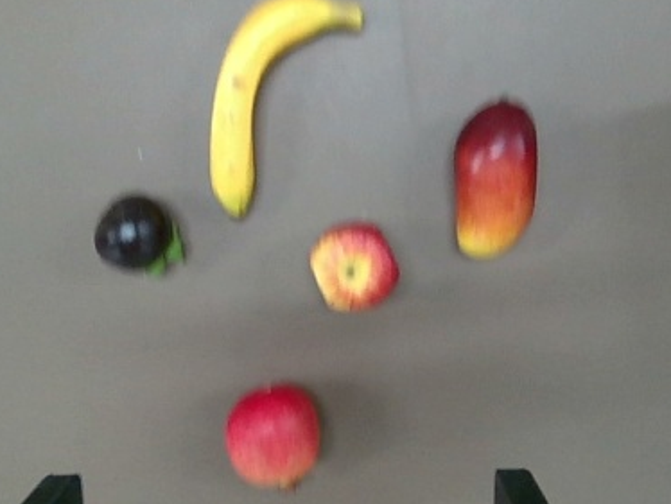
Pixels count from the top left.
Prompt: Compared with the larger all-red round fruit at [273, 436], does the banana have more room between it and the photo's top edge?
Response: no

Prompt: If the red-orange mango is to end up where the larger all-red round fruit at [273, 436] is now, must it go right or left in the camera view?
Response: left

Prompt: Which vertical edge of the picture, right or left, is furthest from the red-orange mango?
Response: left

Prompt: In normalised coordinates running from -1 at the right edge to +1 at the left edge, is the dark purple fruit at [139, 232]'s horizontal coordinate negative or positive?
Response: positive

Prompt: Suppose the picture is reflected across a vertical line. Would the dark purple fruit at [139, 232] then sit to the right or left of the apple?
Response: right

Prompt: Does moving the apple a short way to the right in the image take it farther from the banana?
Response: yes

